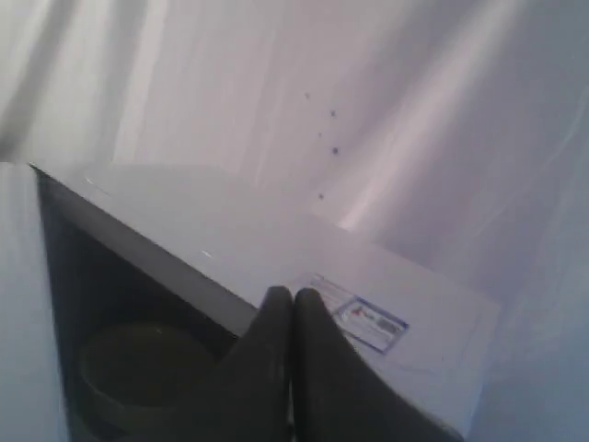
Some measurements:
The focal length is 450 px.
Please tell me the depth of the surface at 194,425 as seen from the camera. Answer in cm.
The surface at 194,425 sits about 6.1 cm away.
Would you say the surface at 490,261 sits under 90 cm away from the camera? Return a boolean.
True
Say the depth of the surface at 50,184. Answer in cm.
Around 42.5 cm.
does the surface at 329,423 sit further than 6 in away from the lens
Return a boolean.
False
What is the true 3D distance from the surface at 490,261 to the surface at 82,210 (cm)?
The distance is about 48.3 cm.
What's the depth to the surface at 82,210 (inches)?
The depth is 15.8 in.
